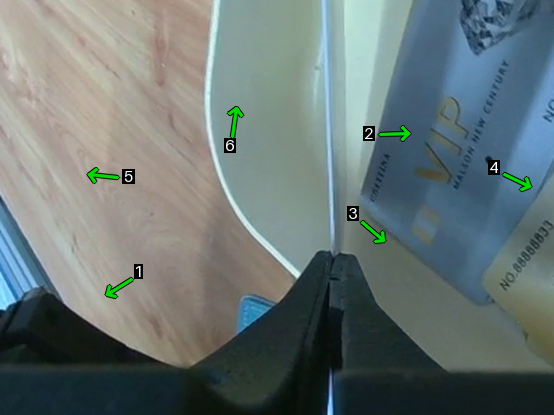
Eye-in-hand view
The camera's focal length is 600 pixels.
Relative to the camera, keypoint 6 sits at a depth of 18 centimetres.
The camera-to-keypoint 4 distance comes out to 14 centimetres.
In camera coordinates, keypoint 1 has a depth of 45 centimetres.
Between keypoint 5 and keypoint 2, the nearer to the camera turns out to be keypoint 2.
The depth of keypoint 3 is 19 centimetres.
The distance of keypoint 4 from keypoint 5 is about 34 centimetres.
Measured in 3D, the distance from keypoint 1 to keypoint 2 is 33 centimetres.
